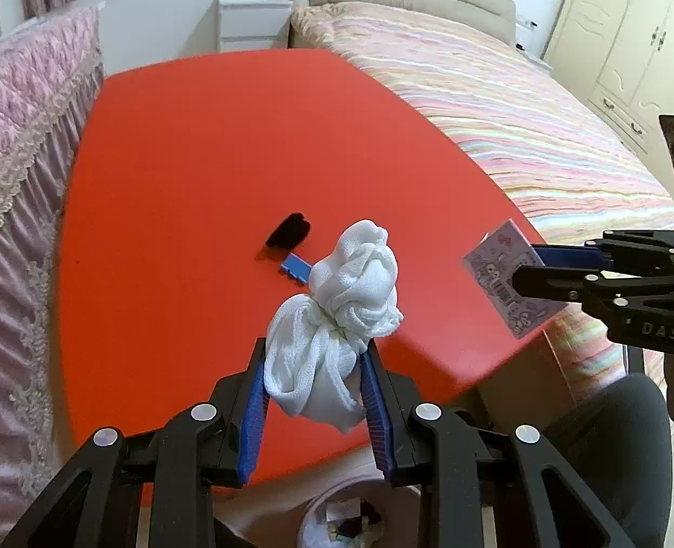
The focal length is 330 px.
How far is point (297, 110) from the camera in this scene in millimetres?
442

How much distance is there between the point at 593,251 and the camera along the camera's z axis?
16.0 centimetres

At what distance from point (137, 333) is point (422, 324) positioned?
22.6 centimetres

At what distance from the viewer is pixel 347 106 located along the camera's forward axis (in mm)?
477

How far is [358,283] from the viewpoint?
10.0 centimetres

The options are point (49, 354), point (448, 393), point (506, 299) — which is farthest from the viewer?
point (49, 354)

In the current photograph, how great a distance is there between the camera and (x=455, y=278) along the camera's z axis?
30.4cm

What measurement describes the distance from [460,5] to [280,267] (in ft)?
7.278

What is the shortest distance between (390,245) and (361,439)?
0.589ft

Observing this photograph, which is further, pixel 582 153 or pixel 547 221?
pixel 582 153

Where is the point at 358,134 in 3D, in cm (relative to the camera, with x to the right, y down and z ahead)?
(3.2, -19.1, 42.8)

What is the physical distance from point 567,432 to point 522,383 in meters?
0.174

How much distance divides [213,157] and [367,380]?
0.332m

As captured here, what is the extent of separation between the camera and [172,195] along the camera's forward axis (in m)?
0.301

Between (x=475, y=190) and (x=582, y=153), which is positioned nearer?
(x=475, y=190)

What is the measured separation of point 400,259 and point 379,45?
108.4 cm

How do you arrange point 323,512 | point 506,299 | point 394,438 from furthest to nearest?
1. point 323,512
2. point 506,299
3. point 394,438

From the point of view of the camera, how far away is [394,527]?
0.484 m

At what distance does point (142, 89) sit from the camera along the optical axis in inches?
17.30

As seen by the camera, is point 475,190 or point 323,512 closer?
point 475,190

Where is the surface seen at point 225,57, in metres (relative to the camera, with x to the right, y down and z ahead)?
(-0.226, -0.455, 0.560)

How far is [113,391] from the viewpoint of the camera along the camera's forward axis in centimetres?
18.4

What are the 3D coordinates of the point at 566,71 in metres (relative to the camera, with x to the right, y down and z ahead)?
(2.010, -1.705, 1.939)
